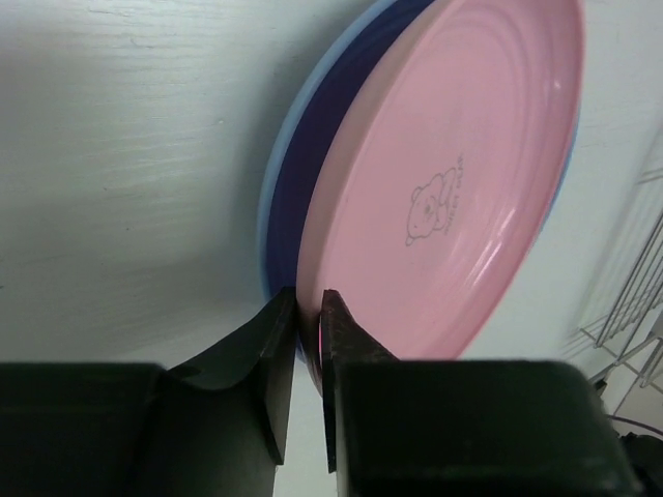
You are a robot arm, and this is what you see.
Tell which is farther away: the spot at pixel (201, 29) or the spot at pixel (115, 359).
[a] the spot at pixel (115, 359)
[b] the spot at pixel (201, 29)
[a] the spot at pixel (115, 359)

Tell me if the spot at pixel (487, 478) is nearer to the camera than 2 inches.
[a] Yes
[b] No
[a] Yes

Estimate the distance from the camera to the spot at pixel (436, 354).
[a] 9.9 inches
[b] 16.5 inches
[a] 9.9 inches

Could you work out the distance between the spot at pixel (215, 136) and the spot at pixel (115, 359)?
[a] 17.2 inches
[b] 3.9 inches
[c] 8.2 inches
[b] 3.9 inches

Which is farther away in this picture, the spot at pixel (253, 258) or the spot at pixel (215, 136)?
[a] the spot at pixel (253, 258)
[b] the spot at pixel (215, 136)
[a] the spot at pixel (253, 258)

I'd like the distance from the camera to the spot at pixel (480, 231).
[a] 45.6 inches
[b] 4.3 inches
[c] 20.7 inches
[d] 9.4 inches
[d] 9.4 inches

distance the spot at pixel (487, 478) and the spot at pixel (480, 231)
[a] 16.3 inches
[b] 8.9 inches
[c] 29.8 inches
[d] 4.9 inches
[b] 8.9 inches

